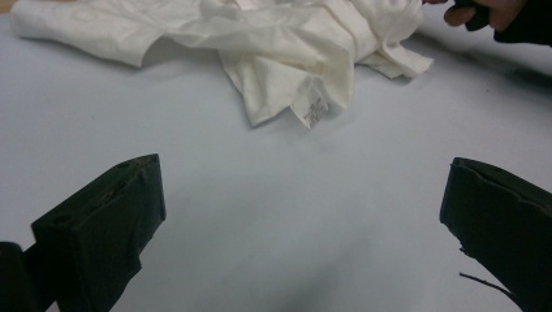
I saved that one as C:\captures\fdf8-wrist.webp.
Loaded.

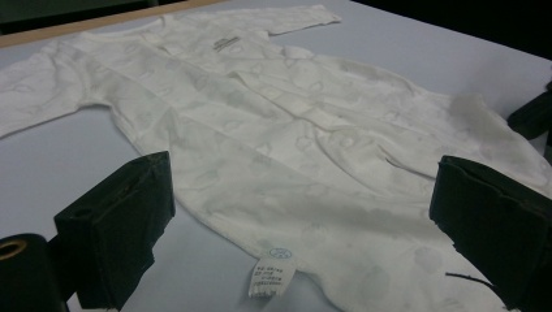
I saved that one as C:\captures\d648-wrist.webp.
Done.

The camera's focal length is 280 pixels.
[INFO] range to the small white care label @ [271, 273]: 0.157 m
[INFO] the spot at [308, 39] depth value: 0.402 m
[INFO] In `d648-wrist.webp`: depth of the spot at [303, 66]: 0.338 m
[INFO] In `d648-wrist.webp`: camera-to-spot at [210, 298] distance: 0.145 m
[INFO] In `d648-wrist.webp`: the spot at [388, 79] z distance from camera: 0.333 m
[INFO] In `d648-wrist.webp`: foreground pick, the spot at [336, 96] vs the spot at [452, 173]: the spot at [452, 173]
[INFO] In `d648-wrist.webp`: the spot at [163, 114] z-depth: 0.251 m
